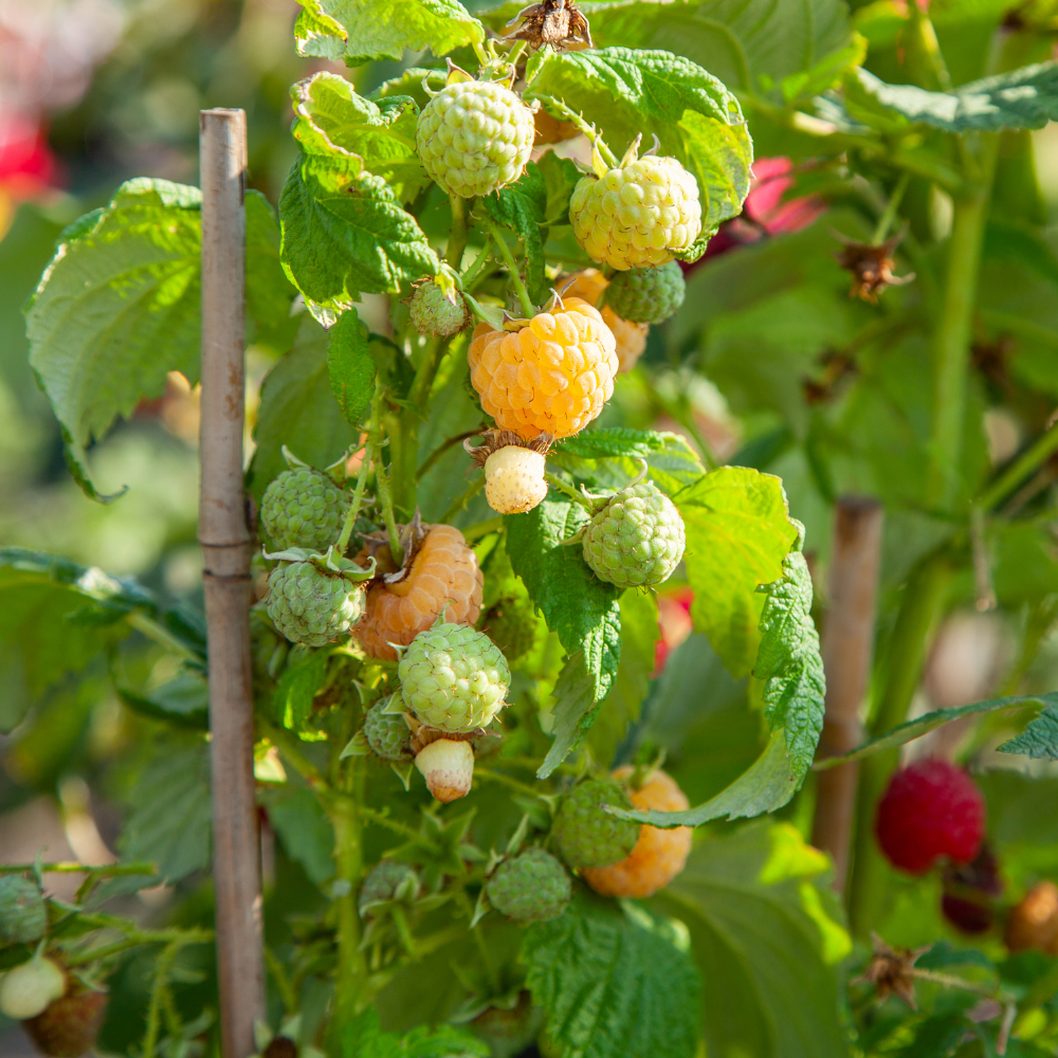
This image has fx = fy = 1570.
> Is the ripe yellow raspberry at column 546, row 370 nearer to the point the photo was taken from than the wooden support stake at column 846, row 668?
Yes.
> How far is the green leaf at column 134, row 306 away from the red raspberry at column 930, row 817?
7.4 inches.
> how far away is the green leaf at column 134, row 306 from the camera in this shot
10.3 inches.
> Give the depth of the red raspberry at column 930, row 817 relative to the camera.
12.8 inches.
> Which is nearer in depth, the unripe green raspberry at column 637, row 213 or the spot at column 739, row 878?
The unripe green raspberry at column 637, row 213.
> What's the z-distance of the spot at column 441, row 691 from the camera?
8.4 inches.
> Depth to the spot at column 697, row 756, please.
13.8 inches.
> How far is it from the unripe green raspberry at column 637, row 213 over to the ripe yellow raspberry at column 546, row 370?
1.0 inches.
